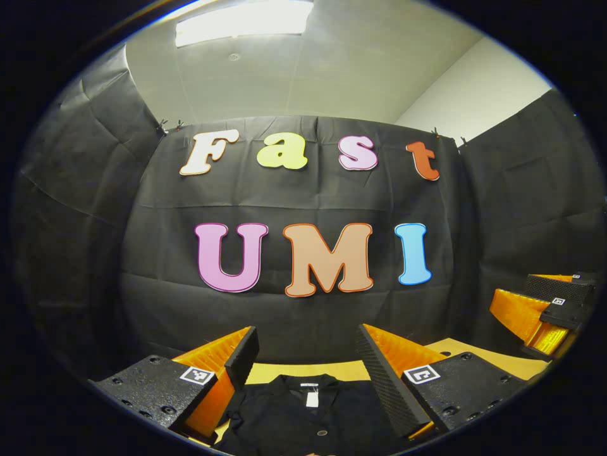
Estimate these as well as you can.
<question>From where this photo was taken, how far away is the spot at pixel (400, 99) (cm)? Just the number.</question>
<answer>160.4</answer>
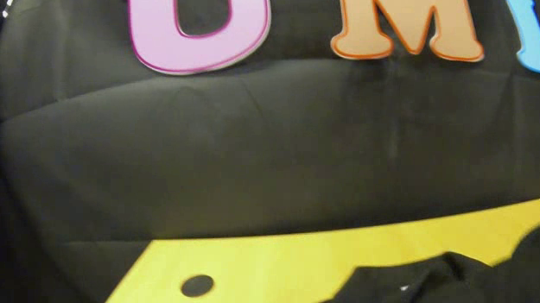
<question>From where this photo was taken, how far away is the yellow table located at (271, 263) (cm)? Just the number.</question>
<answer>38.2</answer>
